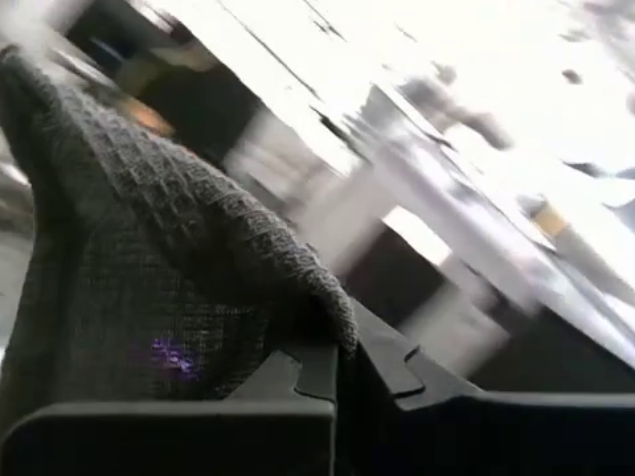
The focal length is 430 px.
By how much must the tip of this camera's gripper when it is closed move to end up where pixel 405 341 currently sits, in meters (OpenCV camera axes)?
(0.012, 0.000, -0.030)

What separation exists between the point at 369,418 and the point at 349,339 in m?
0.015

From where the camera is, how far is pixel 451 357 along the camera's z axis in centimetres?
392.8

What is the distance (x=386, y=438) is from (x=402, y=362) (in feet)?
0.040

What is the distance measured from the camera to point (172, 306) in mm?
100

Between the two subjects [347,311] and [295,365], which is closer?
[295,365]

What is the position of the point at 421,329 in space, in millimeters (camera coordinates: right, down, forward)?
(918, 821, 3879)

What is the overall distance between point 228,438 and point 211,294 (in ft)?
0.220

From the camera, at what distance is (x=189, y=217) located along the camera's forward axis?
99 millimetres

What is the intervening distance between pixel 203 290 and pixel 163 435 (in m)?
0.067

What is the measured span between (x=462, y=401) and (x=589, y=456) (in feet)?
0.037

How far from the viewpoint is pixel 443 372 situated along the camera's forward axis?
0.069 meters

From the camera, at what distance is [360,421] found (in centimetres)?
7.8

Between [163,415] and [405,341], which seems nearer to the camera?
[163,415]

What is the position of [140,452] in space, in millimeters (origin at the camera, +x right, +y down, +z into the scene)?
(-15, 18, 35)

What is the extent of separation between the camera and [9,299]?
1820 mm

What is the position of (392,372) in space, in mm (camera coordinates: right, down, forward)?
(12, 21, 68)

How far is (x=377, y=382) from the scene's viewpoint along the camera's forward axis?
0.068 m

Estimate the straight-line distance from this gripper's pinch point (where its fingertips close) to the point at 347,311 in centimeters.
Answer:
1.9

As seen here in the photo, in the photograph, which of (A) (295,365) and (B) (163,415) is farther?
(A) (295,365)

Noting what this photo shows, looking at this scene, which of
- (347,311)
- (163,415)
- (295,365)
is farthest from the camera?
(347,311)

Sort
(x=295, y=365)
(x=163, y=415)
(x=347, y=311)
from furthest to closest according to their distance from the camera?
(x=347, y=311), (x=295, y=365), (x=163, y=415)

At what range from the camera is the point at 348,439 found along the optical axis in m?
0.083

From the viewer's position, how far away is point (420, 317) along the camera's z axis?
12.725 feet

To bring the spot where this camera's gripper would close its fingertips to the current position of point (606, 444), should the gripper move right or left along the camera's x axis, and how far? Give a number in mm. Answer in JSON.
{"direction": "right", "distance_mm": 20}
